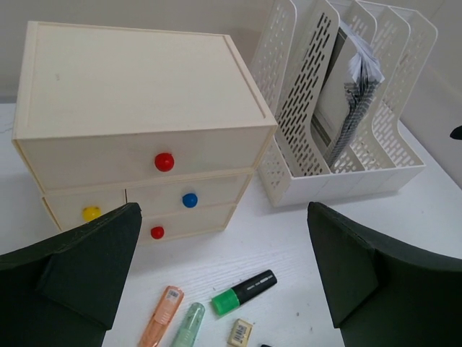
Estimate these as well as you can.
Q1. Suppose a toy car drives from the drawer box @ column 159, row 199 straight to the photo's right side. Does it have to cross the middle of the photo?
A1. yes

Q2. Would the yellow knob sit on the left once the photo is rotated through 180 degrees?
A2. no

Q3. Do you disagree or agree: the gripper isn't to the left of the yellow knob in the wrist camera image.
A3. agree

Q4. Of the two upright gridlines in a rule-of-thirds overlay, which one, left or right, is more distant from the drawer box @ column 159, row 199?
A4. right

